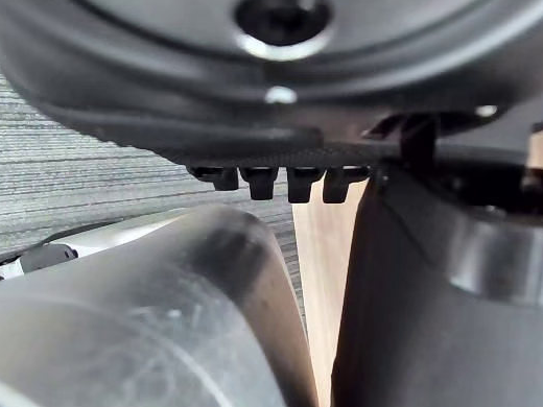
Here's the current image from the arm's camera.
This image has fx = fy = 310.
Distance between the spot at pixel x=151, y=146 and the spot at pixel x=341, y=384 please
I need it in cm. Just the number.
6.3

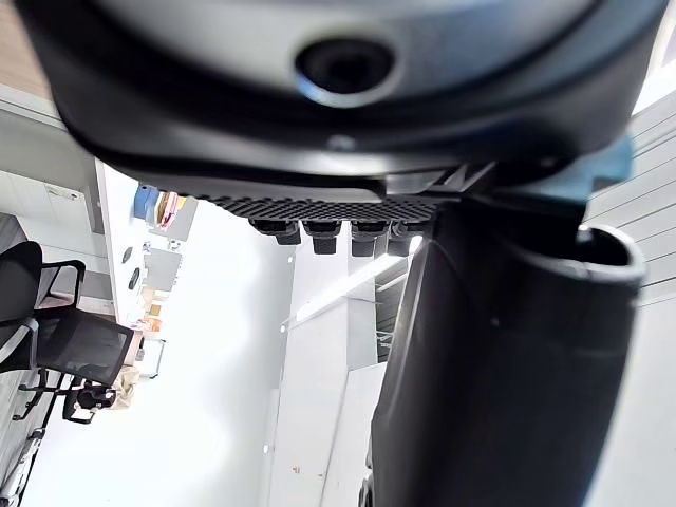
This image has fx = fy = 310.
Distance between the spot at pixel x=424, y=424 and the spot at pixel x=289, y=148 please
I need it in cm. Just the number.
5.5

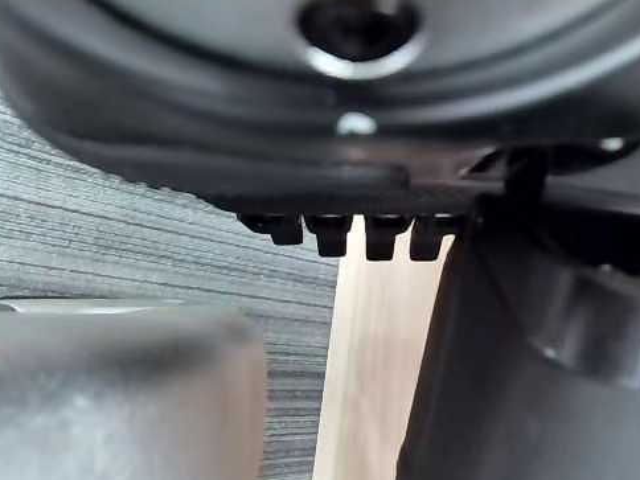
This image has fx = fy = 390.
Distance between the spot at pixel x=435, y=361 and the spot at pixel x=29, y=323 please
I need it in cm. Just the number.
8.1

